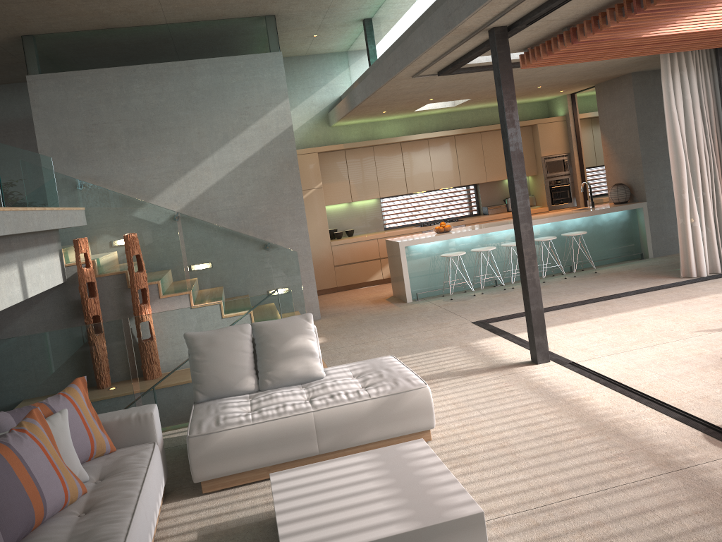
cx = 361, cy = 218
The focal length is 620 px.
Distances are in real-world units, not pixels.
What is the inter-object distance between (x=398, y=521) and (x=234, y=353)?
6.81 ft

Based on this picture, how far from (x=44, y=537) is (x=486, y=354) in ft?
13.6

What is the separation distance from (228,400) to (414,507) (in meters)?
1.94

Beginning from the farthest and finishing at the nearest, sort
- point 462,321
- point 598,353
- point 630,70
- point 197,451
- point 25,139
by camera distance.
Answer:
1. point 25,139
2. point 630,70
3. point 462,321
4. point 598,353
5. point 197,451

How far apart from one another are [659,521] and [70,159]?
7668 millimetres

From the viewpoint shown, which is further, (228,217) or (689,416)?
(228,217)

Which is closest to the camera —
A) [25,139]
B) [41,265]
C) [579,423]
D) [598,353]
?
[579,423]

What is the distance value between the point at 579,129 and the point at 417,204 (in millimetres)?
3352

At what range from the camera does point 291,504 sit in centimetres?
308

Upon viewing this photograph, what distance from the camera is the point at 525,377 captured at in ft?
17.0

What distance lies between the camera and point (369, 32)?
375 inches

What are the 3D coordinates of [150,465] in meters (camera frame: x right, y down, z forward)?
(-1.17, 1.37, 3.46)

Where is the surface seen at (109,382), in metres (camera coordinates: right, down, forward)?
(-2.02, 1.31, 5.01)

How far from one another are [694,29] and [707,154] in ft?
9.38

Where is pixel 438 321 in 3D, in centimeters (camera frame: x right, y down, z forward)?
(96, 126, 765)

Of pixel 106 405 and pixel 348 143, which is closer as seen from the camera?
pixel 106 405

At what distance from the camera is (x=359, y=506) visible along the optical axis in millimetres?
2967

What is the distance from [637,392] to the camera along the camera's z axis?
451 centimetres

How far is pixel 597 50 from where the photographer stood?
614cm

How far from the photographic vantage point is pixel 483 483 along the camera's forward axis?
11.6 ft

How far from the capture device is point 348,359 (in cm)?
651

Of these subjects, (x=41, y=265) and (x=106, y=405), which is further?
(x=41, y=265)

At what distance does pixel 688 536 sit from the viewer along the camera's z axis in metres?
2.78
